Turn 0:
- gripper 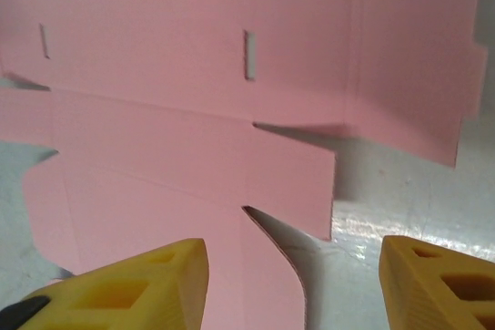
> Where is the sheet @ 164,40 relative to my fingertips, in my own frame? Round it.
Left: 6 centimeters, up: 3 centimeters, forward: 10 centimeters
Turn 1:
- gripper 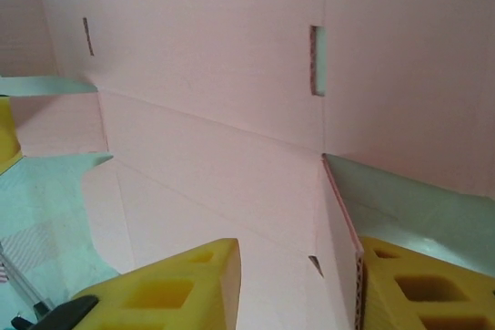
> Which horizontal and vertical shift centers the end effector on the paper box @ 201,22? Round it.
Left: 3 centimeters, up: 5 centimeters
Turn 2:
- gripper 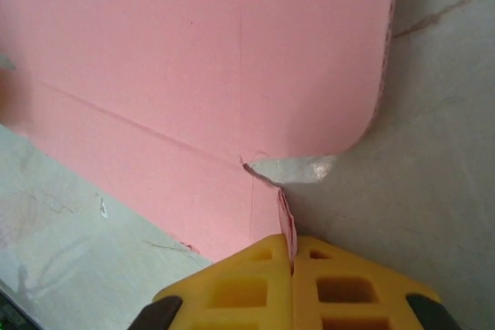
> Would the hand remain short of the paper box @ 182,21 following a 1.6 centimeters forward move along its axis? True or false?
True
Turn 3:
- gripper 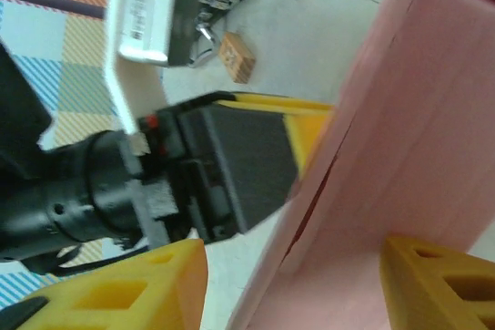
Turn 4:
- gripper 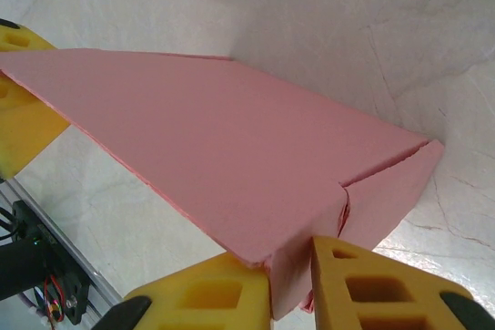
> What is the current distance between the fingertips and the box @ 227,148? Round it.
Approx. 4 centimeters
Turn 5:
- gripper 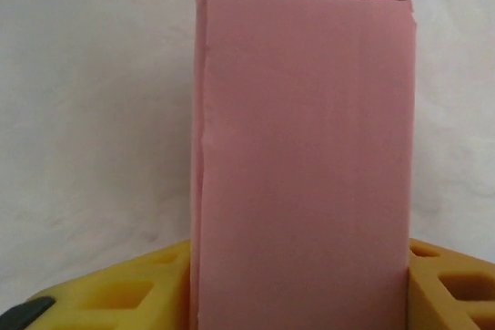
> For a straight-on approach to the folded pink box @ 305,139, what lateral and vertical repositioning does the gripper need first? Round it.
Right: 0 centimeters, up: 4 centimeters
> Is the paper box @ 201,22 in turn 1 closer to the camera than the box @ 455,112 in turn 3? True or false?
False
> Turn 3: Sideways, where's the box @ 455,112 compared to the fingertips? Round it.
Right: 3 centimeters
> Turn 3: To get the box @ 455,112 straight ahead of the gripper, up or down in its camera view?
Up
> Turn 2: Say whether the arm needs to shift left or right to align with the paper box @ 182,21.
Left
